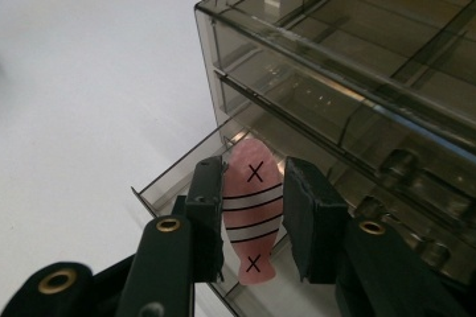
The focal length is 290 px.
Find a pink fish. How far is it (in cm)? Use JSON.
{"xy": [253, 186], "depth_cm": 9.7}
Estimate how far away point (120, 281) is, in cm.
6.5
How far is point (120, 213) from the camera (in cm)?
19.2
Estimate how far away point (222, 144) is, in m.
0.195
